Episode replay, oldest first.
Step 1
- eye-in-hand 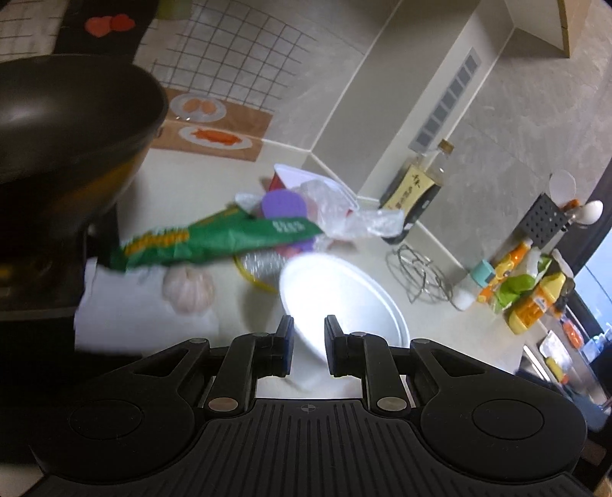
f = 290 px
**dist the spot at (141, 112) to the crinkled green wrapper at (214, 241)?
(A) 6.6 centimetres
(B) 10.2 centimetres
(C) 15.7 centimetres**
C

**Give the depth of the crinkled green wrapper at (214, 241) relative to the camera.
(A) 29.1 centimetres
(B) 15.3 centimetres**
A

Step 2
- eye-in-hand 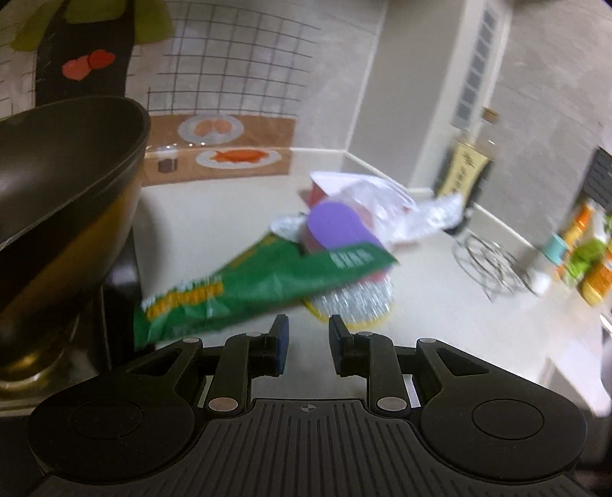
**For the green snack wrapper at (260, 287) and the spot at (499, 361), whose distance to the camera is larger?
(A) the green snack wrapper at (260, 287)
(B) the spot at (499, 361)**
B

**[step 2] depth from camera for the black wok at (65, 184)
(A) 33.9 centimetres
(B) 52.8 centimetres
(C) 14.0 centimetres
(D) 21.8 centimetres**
D

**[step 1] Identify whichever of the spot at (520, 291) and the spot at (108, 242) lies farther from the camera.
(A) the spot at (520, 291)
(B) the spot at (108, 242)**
A

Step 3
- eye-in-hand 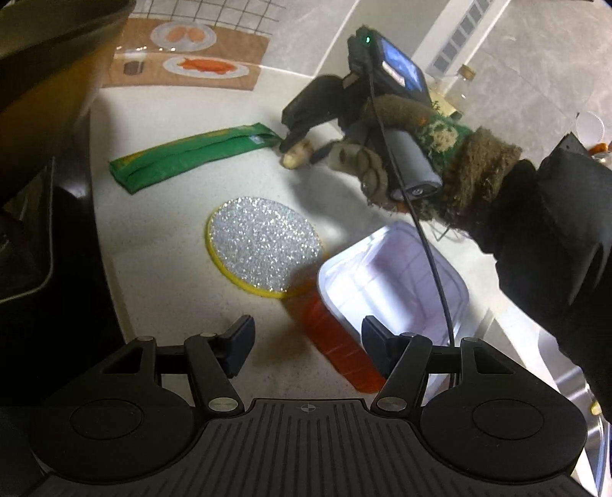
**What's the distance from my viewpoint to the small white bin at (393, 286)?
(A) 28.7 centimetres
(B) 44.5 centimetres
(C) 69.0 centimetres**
A

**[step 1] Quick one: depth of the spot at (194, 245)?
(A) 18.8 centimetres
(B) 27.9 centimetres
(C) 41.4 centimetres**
B

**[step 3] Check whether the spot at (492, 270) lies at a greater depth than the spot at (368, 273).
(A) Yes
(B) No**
A

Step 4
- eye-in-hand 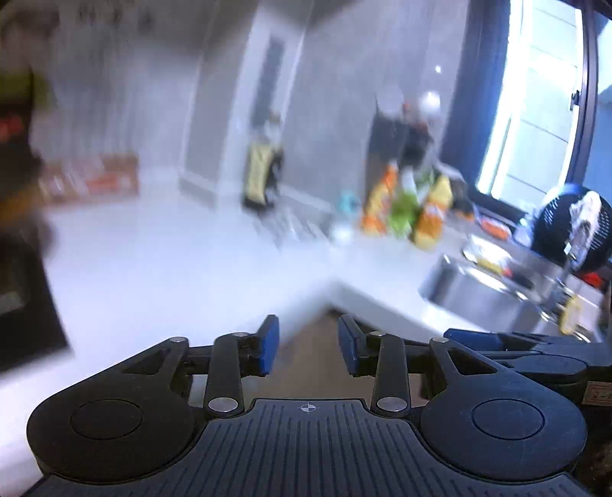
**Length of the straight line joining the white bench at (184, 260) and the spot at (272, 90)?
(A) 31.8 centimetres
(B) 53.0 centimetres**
B

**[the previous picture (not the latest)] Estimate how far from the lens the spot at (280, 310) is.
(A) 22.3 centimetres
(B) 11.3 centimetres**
A

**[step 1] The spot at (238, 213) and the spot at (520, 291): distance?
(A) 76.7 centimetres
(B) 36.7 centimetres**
A

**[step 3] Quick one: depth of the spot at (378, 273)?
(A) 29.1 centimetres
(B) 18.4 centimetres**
A

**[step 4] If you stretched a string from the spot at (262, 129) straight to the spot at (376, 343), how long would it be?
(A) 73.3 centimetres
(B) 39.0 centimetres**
A

